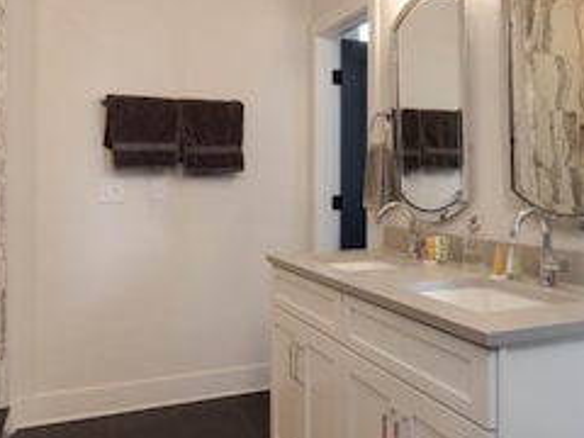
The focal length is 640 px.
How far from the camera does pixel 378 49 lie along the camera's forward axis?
295cm

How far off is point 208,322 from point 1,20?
1815 mm

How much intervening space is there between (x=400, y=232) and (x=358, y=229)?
1113 mm

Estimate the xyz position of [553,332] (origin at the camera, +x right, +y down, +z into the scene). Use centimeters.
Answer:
(53, 23, 123)

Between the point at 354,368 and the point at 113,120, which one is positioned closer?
the point at 354,368

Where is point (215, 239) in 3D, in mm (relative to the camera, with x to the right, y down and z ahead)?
(-394, 109, 3736)

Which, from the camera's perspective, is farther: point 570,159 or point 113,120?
point 113,120

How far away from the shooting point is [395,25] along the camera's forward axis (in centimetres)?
278

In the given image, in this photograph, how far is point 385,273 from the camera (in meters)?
2.16

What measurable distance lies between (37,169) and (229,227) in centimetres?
100

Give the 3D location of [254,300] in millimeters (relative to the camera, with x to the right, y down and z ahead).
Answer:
(-182, 461, 3801)

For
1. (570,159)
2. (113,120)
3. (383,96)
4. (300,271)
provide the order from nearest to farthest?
(570,159), (300,271), (383,96), (113,120)

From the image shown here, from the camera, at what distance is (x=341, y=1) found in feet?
10.9

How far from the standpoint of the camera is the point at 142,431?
10.8ft

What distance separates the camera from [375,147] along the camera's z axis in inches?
118

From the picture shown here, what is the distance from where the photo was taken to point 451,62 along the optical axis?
2342 millimetres

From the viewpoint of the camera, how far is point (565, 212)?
1783mm

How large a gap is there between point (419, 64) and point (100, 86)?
1.76 meters

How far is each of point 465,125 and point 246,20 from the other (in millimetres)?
1864

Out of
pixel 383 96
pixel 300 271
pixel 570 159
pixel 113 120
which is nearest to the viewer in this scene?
pixel 570 159

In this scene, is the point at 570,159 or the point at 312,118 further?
the point at 312,118

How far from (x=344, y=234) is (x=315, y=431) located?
182 cm

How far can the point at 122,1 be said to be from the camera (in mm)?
3522
